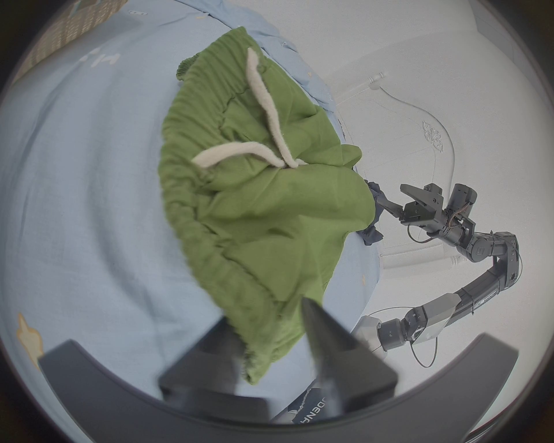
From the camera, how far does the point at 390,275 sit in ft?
2.242

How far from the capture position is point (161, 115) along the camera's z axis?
3.77 inches

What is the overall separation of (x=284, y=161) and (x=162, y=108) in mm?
127

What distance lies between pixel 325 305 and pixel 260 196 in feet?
0.708

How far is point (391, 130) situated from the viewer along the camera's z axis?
72.2 cm

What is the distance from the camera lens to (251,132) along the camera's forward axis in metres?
0.086

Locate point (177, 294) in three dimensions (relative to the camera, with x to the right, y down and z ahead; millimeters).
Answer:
(-68, 49, 84)

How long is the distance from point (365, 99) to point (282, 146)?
133.1 cm

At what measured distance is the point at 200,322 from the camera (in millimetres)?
89

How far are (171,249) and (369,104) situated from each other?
4.532ft

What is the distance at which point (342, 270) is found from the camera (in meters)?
0.298

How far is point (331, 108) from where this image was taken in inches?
25.91

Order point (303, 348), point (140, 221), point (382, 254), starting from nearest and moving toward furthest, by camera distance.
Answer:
point (140, 221) < point (303, 348) < point (382, 254)

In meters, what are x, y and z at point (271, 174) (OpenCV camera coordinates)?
(-0.004, -0.034, 0.105)

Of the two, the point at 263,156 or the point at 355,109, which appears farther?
the point at 355,109

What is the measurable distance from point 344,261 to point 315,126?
28.4 cm

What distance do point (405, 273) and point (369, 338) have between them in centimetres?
56.7

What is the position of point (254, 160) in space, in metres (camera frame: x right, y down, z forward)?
(-0.014, -0.039, 0.090)

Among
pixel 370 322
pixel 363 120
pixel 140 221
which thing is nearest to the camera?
pixel 140 221

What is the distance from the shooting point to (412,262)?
0.627 m

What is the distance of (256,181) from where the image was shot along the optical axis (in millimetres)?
97

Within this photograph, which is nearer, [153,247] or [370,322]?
[153,247]

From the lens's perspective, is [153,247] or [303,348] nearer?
[153,247]
